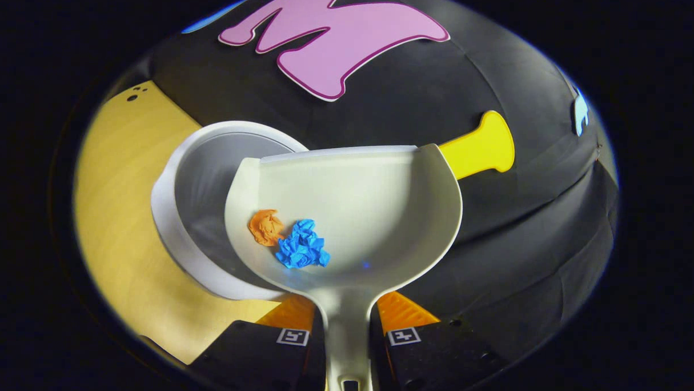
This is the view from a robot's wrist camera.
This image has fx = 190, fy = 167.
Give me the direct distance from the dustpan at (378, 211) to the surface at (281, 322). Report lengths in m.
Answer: 0.126 m
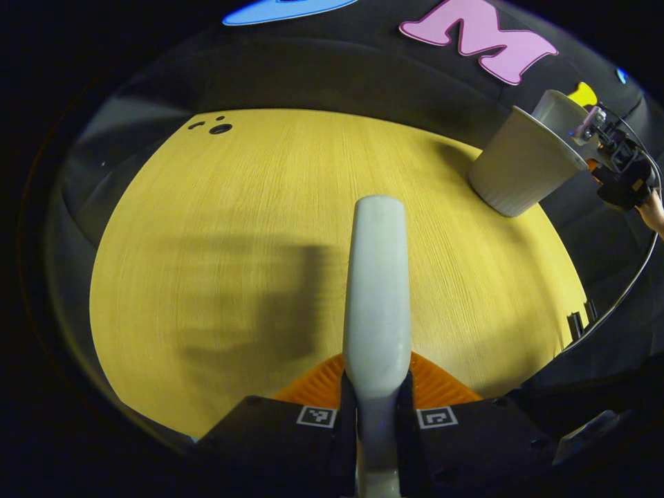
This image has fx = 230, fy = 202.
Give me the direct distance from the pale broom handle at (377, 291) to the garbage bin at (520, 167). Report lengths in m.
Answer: 0.410 m
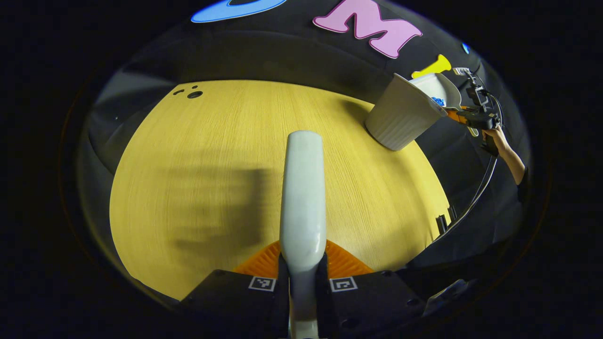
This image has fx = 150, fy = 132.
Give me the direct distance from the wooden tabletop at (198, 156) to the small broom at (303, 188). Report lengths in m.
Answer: 0.237 m
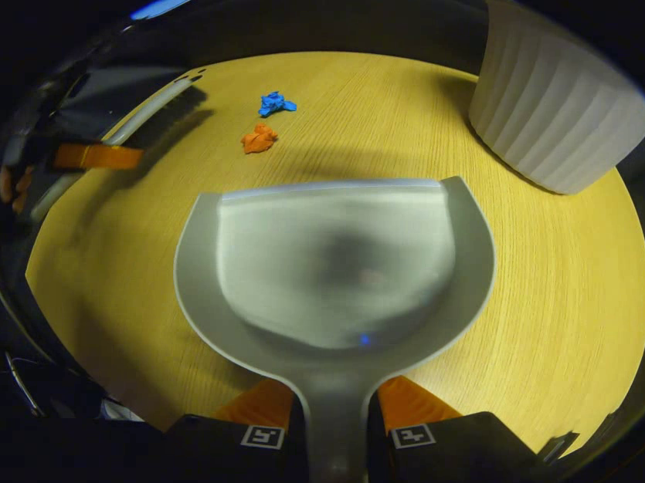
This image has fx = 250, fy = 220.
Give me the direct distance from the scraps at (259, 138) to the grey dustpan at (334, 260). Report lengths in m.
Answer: 0.164 m
